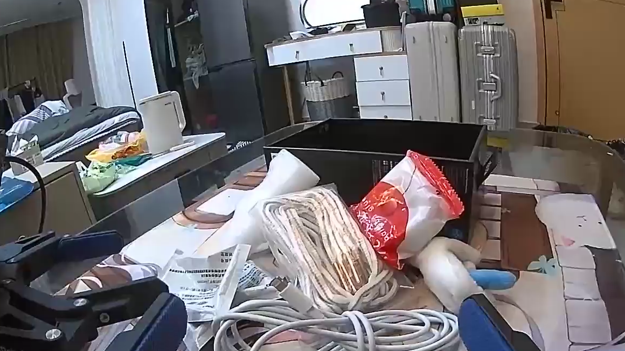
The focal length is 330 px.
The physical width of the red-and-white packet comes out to 59 millimetres.
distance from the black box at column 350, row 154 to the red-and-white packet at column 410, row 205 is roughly 68 millimetres
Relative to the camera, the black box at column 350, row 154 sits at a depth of 236 millimetres.
